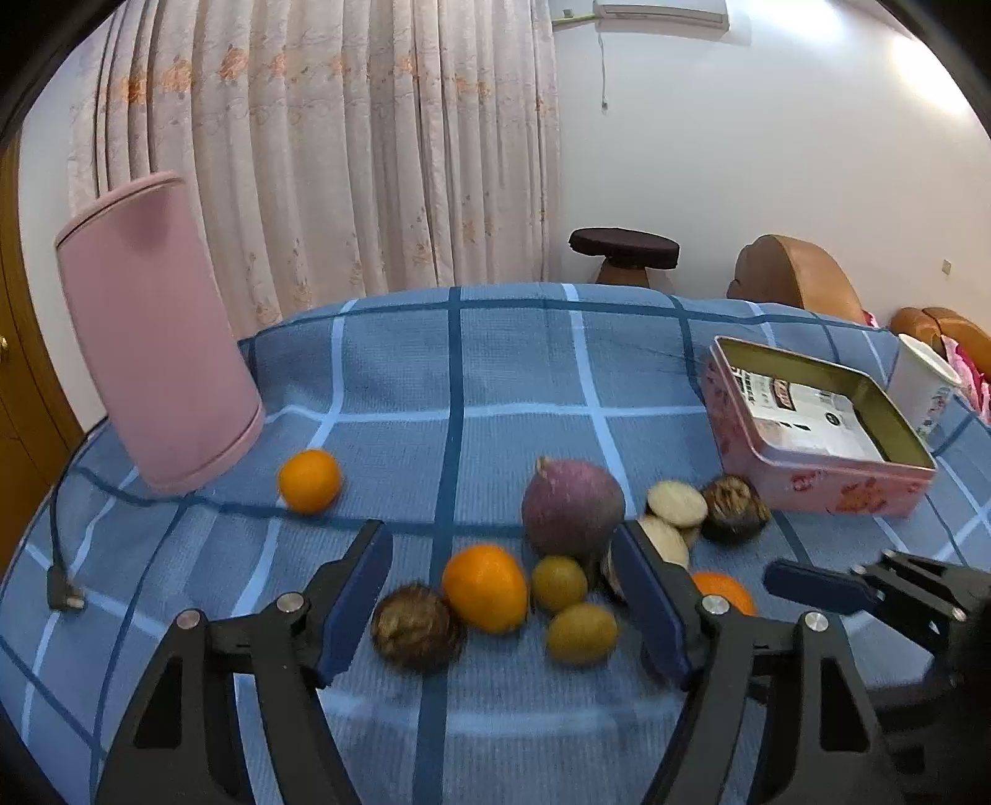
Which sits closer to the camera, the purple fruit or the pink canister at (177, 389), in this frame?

the purple fruit

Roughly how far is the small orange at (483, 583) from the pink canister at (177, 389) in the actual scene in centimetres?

About 24.0 centimetres, straight-line.

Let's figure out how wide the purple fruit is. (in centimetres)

It's about 4.6 centimetres across.

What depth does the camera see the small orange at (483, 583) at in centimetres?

About 14.4 centimetres.

